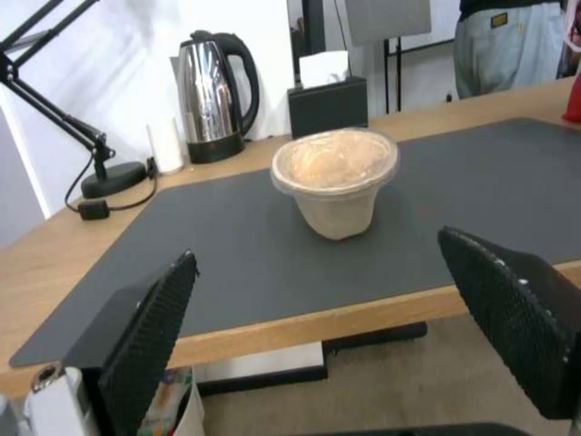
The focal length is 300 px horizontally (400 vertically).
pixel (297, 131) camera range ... 74 cm
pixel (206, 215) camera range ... 46 cm
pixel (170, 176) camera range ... 69 cm
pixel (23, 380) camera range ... 25 cm
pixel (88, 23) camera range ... 77 cm
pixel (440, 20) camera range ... 248 cm
